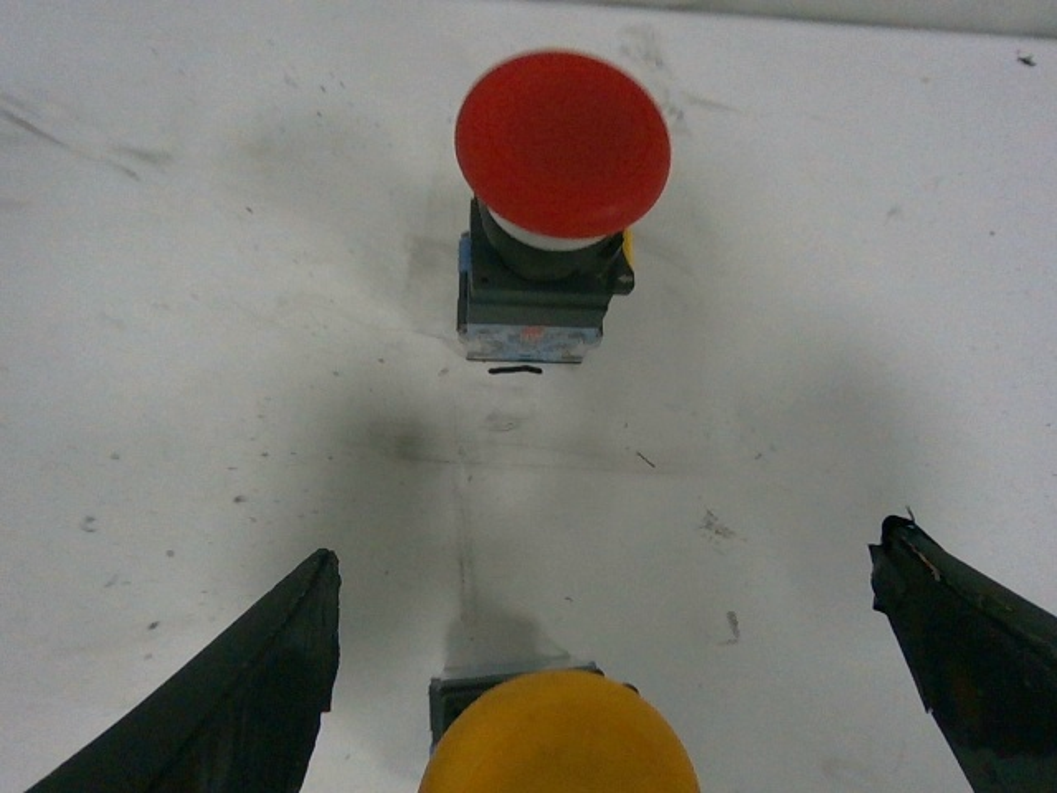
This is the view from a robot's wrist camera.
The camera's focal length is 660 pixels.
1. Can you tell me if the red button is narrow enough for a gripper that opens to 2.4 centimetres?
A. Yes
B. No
B
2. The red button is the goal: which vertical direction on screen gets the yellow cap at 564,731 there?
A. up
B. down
A
